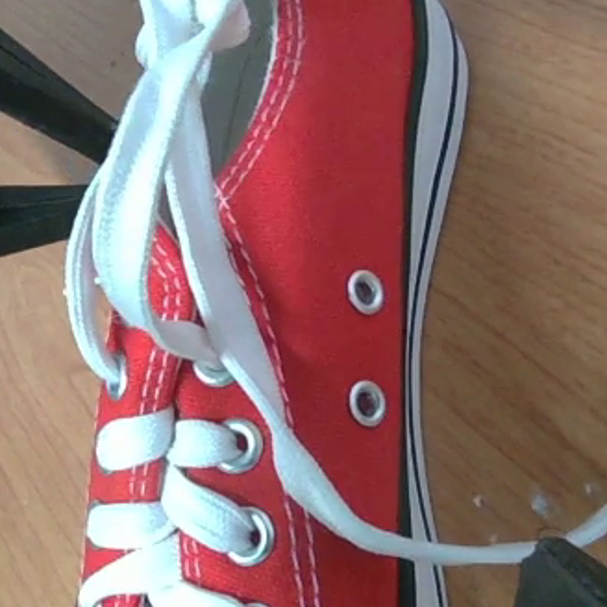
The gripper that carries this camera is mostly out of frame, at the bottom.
Is the shoe positioned less than 5 inches from the arm's fingertips? Answer yes or no.
Answer:
Yes
